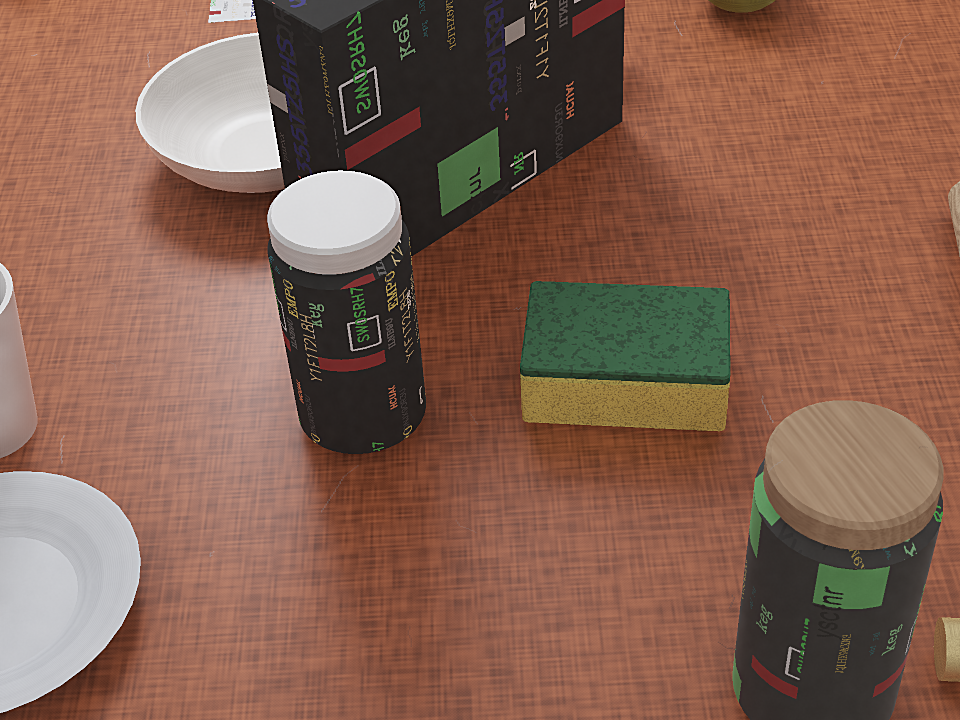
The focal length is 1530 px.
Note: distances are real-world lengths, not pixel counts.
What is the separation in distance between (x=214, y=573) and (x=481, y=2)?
0.327m

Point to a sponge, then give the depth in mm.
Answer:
[626, 355], 747 mm

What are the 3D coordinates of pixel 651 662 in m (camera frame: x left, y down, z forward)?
(-0.075, 0.132, 0.665)

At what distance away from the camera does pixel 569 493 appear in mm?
737

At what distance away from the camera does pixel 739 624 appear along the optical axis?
2.039ft

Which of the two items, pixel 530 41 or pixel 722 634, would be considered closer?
pixel 722 634

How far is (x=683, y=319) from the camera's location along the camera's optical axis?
764mm

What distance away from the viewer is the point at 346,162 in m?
0.791

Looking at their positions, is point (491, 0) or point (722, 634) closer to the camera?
point (722, 634)

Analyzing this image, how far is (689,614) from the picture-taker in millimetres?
683

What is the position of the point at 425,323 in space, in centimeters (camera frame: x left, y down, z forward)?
(3.0, -2.0, 82.9)

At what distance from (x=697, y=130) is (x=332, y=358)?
340 millimetres

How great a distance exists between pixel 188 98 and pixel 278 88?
18.5 cm

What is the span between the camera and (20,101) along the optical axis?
100.2 cm

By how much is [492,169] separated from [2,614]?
1.210 ft

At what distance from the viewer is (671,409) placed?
752mm

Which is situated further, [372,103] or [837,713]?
[372,103]

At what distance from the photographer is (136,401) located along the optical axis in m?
0.796
